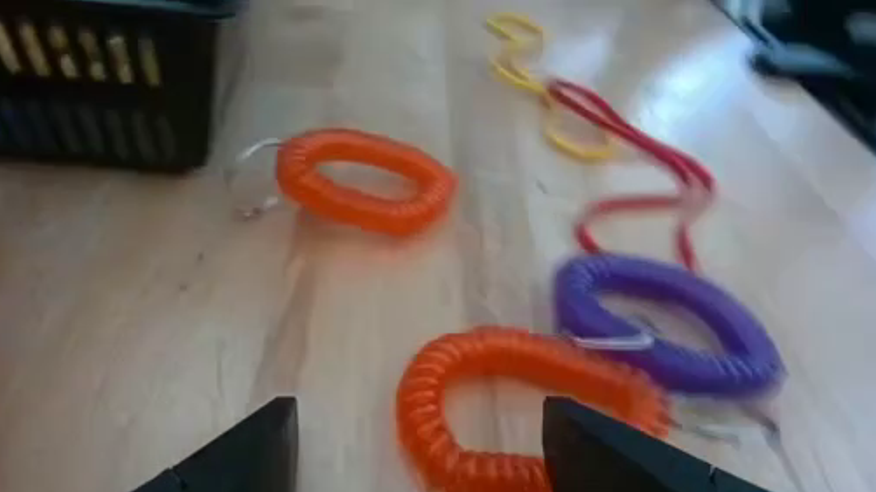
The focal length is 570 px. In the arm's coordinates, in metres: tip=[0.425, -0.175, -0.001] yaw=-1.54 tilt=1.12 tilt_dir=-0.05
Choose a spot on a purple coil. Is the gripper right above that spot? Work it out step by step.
Purple coil: at (669, 321)
Going straight down, the gripper lands at: (411, 431)
Offset right in the picture ≈ 0.070 m
Offset up in the picture ≈ 0.039 m
Picture right, in the arm's axes = (cos(yaw), sin(yaw)) = (cos(-1.54), sin(-1.54)) = (0.031, -1.000)
Picture up, in the arm's axes = (-sin(yaw), cos(yaw)) = (1.000, 0.031)
Move = offset right × picture right + offset up × picture up = 0.070 × (0.031, -1.000) + 0.039 × (1.000, 0.031) = (0.041, -0.069) m
Target = tip + move = (0.425, -0.175) + (0.041, -0.069) = (0.466, -0.244) m
Distance to move = √(0.041² + (-0.069)²) = 0.080 m
Lined up (within 0.02 m)? 0.080 ≥ 0.02, so no
